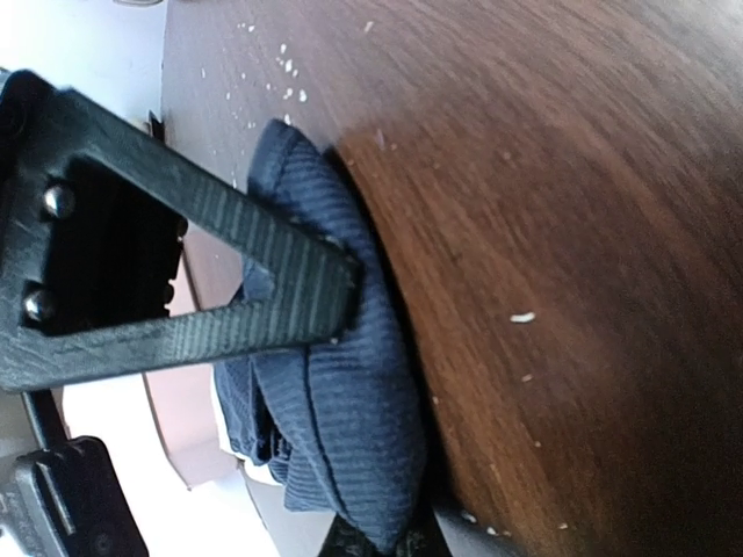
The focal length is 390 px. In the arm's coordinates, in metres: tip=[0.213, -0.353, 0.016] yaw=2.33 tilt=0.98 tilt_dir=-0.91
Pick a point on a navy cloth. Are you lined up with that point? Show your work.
Navy cloth: at (320, 412)
Going straight down, the gripper lands at: (406, 482)
Gap right in the image ≈ 0.003 m
Gap up in the image ≈ 0.036 m
Image right, in the arm's axes = (cos(yaw), sin(yaw)) = (cos(2.33), sin(2.33)) = (-0.688, 0.725)
Image up, in the arm's axes = (-sin(yaw), cos(yaw)) = (-0.725, -0.688)
Move = gap right × image right + gap up × image up = 0.003 × (-0.688, 0.725) + 0.036 × (-0.725, -0.688) = (-0.028, -0.023) m
New position = tip + move = (0.213, -0.353) + (-0.028, -0.023) = (0.185, -0.376) m
Length of the move = √((-0.028)² + (-0.023)²) = 0.036 m
Lined up (within 0.02 m)? 0.036 ≥ 0.02, so no
